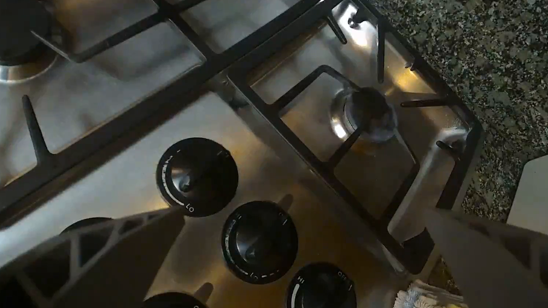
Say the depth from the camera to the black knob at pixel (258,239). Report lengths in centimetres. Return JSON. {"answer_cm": 28.7}
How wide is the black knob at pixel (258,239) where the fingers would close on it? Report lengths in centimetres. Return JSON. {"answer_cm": 6.7}
